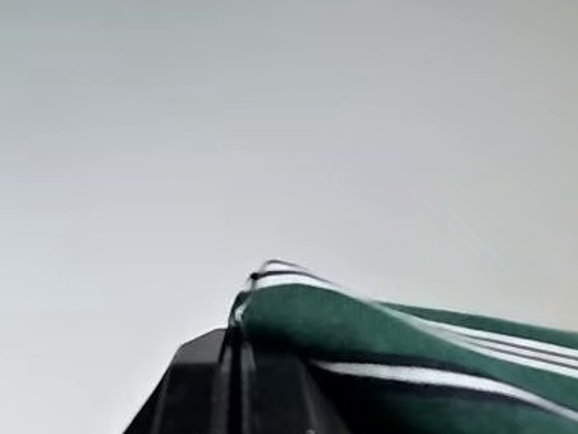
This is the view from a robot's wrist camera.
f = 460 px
Give me the depth of the spot at (257, 422). In centimetres, please.
Answer:
6
what is distance of the spot at (396, 331) to the camera
In centimetres, please.
Answer:
8
How far back from the lens is the spot at (537, 404) (centimetres)?
Answer:
8
